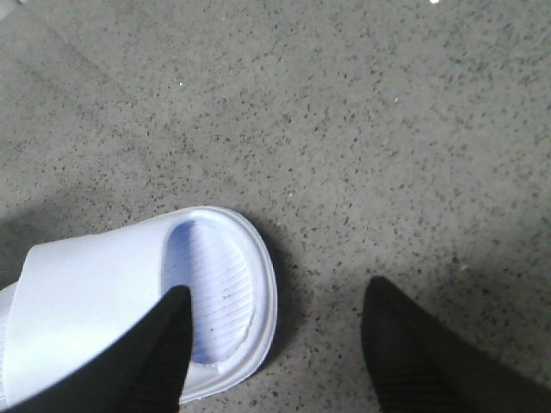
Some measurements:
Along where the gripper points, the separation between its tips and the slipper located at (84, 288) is 7.9cm.
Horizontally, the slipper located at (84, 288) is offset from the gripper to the left.
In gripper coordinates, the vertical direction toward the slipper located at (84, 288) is down.
